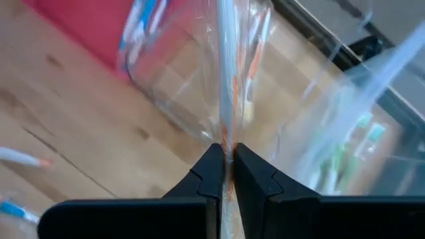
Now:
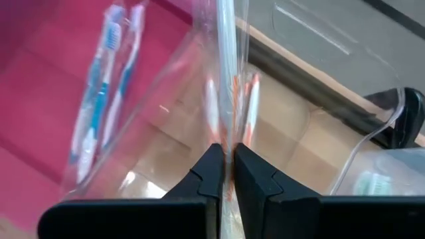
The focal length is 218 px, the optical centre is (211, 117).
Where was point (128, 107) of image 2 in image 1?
[169, 15]
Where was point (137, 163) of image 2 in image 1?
[172, 60]
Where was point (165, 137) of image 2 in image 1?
[195, 44]
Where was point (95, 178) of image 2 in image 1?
[137, 66]
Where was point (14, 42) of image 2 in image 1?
out of view
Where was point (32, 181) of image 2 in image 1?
[84, 60]
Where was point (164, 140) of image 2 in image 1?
[194, 46]
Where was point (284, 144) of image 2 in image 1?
[284, 64]
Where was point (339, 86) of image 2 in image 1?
[327, 26]
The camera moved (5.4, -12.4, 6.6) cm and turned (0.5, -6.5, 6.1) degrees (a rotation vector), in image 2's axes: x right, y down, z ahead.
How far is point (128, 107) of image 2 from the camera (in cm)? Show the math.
In image 1: (169, 15)
Lens distortion: small
Corrected for the turn = (169, 15) rotated by (-0.5, 6.5, -6.1) degrees = (184, 23)
Shift in y = 23 - 107 = -84 px
Pixels from centre = 23 - 117 = -94 px
Depth = (focal length * move down - pixels from centre * move ahead) / shift = (218 * (-12.4) - (-94) * 6.6) / (-84) = (-2703.2 - (-620.4)) / (-84) = -2082.8 / (-84) = 24.8 cm
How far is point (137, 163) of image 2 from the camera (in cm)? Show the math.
In image 1: (172, 60)
Lens distortion: small
Corrected for the turn = (172, 60) rotated by (-0.5, 6.5, -6.1) degrees = (192, 66)
Shift in y = 66 - 163 = -97 px
Pixels from centre = 66 - 117 = -51 px
Depth = (focal length * move down - pixels from centre * move ahead) / shift = (218 * (-12.4) - (-51) * 6.6) / (-97) = (-2703.2 - (-336.6)) / (-97) = -2366.6 / (-97) = 24.4 cm
